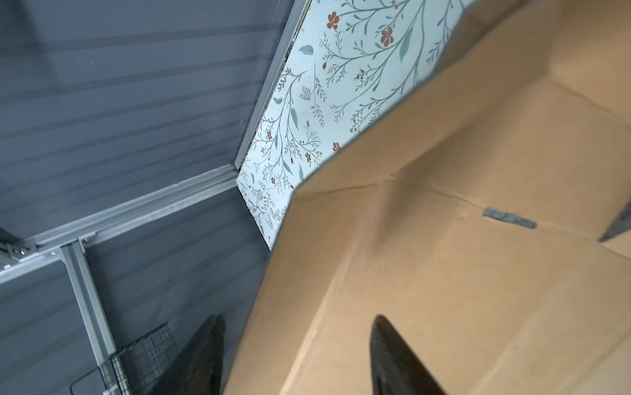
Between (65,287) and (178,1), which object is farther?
(65,287)

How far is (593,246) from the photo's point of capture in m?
0.174

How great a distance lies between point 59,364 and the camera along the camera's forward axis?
1.621 ft

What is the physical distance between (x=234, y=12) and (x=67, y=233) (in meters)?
0.533

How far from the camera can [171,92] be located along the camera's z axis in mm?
378

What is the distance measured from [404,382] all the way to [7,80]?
0.397 meters

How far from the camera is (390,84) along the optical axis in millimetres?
278

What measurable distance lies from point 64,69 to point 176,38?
0.118m

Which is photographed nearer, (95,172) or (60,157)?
(60,157)

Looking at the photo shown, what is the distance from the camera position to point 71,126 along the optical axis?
0.336 metres

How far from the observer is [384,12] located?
9.97 inches

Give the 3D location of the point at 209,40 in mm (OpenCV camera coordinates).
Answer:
(-138, -191, 336)

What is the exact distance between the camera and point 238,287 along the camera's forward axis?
26.29 inches

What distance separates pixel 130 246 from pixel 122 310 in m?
0.120

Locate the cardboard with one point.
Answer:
(472,230)

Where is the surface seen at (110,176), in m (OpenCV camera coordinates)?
(-0.370, -0.036, 0.474)

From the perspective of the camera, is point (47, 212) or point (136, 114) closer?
point (136, 114)

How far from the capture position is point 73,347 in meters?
0.508
